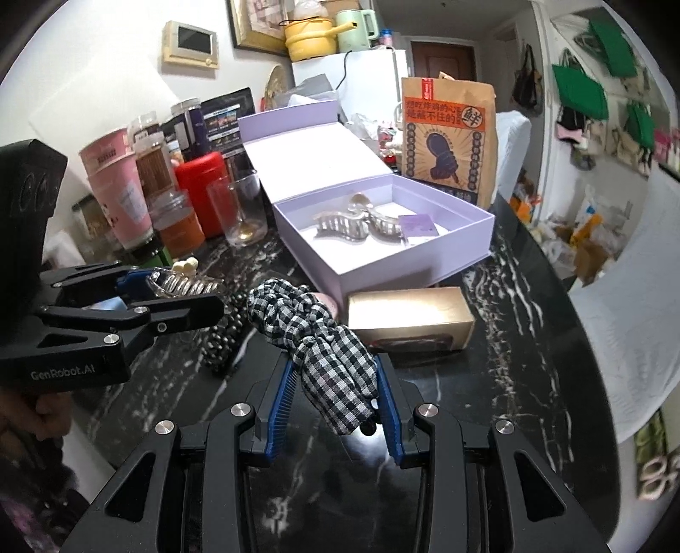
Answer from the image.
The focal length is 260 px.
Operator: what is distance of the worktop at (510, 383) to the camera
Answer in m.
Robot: Around 0.172 meters
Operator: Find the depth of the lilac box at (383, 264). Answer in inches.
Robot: Around 9.1 inches
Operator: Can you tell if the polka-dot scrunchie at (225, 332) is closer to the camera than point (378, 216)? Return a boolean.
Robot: True
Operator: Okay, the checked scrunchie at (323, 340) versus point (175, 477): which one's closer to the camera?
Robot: Point (175, 477)
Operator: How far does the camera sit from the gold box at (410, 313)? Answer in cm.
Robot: Around 19.8 centimeters
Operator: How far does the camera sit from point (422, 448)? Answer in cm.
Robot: Around 6.5 centimeters
